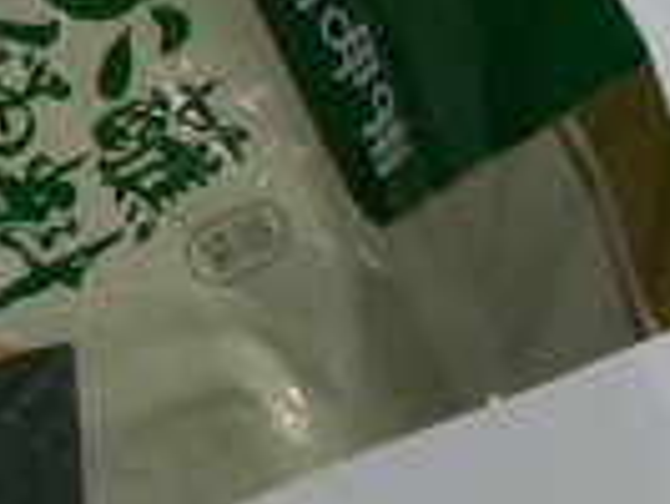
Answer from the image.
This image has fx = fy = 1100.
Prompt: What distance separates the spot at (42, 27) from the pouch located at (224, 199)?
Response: ~4.0 cm

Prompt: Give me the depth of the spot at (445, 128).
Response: ~13.8 cm

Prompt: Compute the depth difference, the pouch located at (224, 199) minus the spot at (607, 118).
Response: ~3.6 cm

